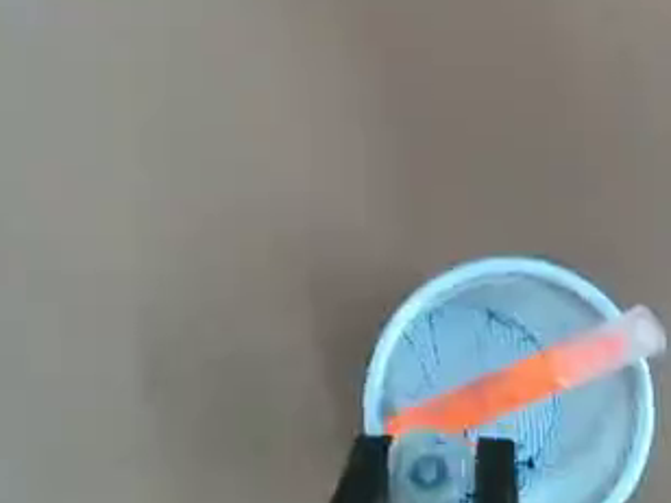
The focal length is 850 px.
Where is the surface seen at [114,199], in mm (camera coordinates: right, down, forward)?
(-87, -22, 357)

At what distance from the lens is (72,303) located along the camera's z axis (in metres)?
0.35

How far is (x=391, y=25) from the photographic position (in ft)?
1.22

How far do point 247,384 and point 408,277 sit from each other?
0.08 meters

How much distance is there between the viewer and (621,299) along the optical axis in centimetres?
35.1

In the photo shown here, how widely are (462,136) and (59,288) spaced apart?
0.568 feet

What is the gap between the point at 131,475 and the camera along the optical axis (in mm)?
340

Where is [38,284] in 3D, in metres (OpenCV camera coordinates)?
(-0.113, 0.012, 0.351)

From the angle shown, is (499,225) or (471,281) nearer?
(471,281)

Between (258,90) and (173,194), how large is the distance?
2.21 inches

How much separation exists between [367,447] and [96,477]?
0.22 metres

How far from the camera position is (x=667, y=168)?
0.36 metres

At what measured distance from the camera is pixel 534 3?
1.226 ft

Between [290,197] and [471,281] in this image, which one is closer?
[471,281]

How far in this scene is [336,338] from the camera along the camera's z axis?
0.35 m

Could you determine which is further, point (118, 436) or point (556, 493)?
point (118, 436)

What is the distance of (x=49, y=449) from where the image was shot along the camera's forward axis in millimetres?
341
